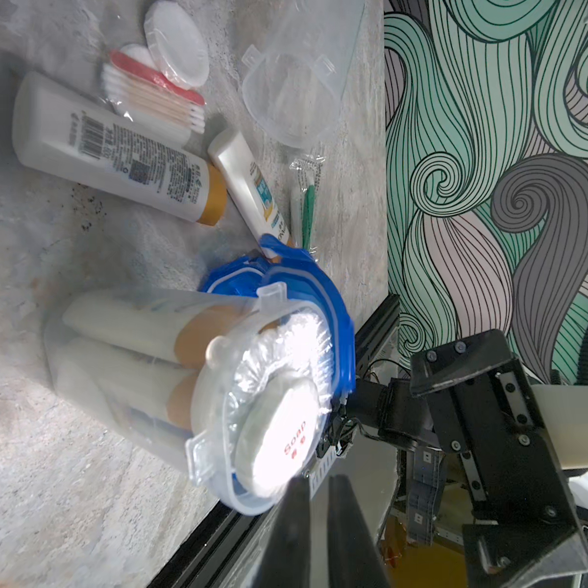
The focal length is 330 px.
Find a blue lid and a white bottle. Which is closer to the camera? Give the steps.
Blue lid: at (244, 274), depth ≈ 28.6 cm
White bottle: at (71, 139), depth ≈ 15.8 cm
Comparison: 15.8 < 28.6
Answer: white bottle
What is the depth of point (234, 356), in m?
0.111
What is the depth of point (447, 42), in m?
0.561
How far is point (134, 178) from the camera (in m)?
0.186
